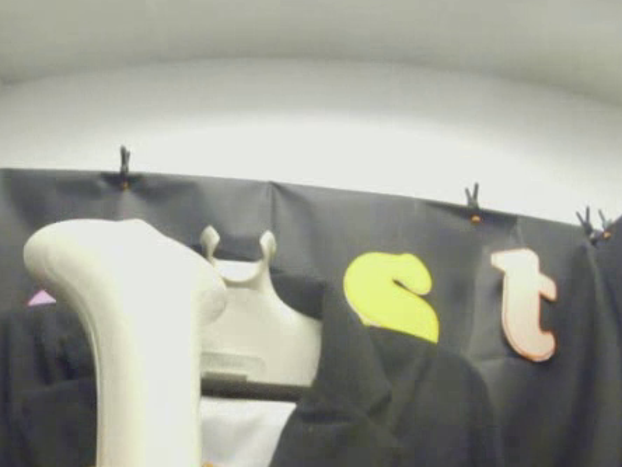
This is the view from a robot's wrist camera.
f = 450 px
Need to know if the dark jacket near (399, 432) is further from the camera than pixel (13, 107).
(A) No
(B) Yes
A
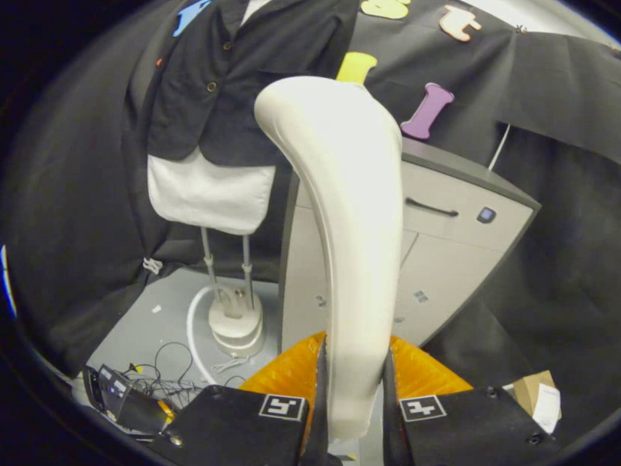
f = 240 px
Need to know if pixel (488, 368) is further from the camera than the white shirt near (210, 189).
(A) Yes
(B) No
A
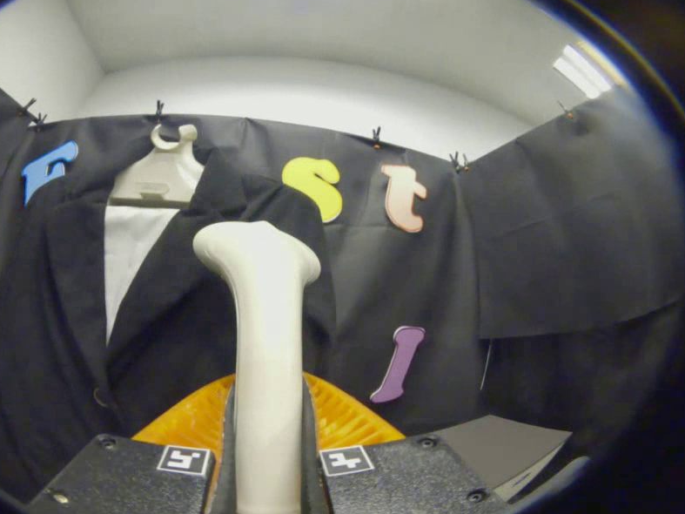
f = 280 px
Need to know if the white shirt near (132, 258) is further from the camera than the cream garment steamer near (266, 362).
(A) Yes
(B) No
A
